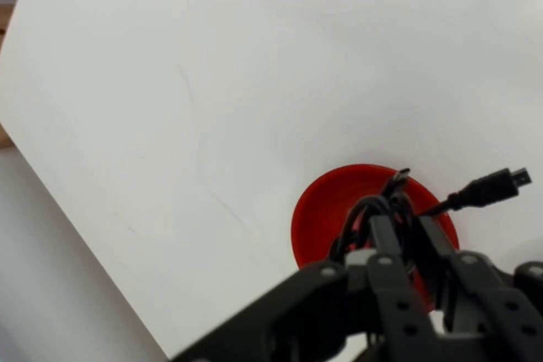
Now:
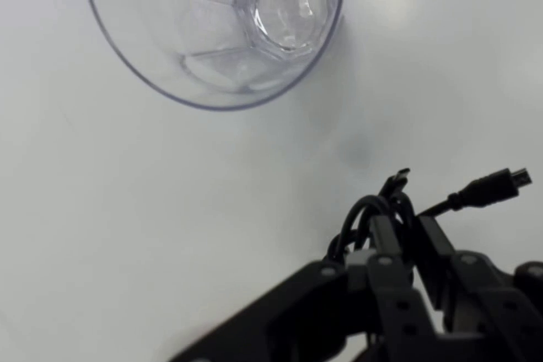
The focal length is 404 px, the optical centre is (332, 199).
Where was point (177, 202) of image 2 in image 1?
[388, 22]
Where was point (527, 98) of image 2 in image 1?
out of view
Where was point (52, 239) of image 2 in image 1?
[261, 36]
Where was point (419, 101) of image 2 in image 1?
out of view
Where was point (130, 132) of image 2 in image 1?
out of view
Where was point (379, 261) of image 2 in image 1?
on the gripper
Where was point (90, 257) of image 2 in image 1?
[287, 61]
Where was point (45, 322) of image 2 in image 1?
[224, 116]
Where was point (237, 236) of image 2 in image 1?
[431, 70]
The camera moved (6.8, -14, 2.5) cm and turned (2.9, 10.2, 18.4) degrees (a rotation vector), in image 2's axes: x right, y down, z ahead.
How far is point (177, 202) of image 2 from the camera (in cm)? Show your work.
Match in image 1: (388, 22)
Lens distortion: small
With the camera's turn undone = (388, 22) rotated by (-2.9, -10.2, -18.4) degrees = (262, 48)
Shift in y = 48 - 202 = -154 px
Pixels from centre = 48 - 199 = -151 px
Depth = (focal length * move down - pixels from centre * move ahead) / shift = (404 * (-14) - (-151) * 2.5) / (-154) = (-5656 - (-377.5)) / (-154) = -5278.5 / (-154) = 34.3 cm
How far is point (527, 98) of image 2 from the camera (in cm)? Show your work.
Match in image 1: out of view, so can't triangulate
Estimated depth ≈ 28.0 cm
